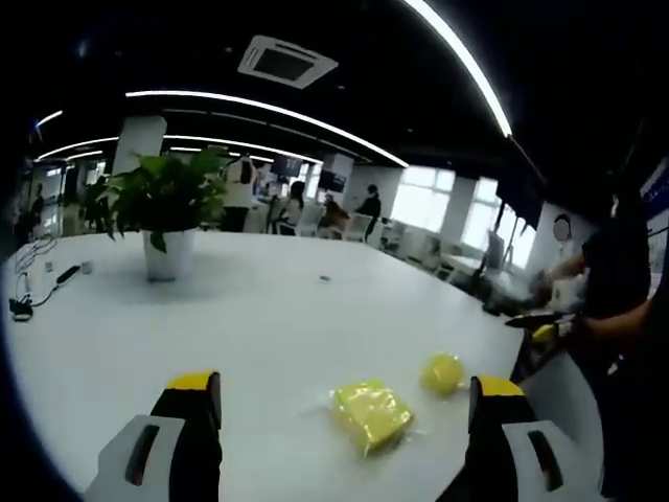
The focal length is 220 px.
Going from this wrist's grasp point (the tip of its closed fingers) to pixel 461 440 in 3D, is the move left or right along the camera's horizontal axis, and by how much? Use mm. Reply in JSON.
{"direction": "right", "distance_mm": 168}

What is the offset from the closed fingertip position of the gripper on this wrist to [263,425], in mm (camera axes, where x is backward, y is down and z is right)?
(-74, 128, -92)

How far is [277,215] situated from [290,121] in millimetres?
2729

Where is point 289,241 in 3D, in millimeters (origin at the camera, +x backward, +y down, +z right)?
(-1055, -148, -278)

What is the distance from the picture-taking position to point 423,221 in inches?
189.17

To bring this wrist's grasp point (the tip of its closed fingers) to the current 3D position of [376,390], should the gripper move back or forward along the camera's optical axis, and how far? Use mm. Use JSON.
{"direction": "forward", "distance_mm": 132}

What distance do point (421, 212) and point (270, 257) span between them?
4.759 meters

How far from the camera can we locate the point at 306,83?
191.8 cm

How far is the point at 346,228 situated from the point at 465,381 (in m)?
2.923

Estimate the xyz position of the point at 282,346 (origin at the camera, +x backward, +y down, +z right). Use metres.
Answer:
(-0.348, 0.127, -0.106)

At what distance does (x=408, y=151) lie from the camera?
13.902 ft

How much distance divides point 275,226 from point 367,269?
2.296 meters

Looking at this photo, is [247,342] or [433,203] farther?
[433,203]

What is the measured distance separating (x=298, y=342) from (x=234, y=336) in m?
0.113

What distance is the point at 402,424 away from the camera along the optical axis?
21.1cm

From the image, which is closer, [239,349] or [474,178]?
[239,349]

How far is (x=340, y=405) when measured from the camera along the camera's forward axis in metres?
0.220

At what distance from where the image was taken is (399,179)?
523.1 centimetres

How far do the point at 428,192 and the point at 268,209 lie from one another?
3.637m

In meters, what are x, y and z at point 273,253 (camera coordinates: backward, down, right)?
(-0.812, -0.067, -0.276)

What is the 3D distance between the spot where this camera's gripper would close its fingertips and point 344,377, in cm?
22.5

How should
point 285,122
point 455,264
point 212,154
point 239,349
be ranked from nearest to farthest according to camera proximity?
1. point 239,349
2. point 212,154
3. point 455,264
4. point 285,122

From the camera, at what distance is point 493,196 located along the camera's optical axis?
361.2 cm

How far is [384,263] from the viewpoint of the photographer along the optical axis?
111.9cm

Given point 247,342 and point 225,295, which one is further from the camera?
point 225,295

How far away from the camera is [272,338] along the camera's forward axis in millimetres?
360

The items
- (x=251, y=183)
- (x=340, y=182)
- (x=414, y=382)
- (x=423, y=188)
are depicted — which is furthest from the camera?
(x=423, y=188)
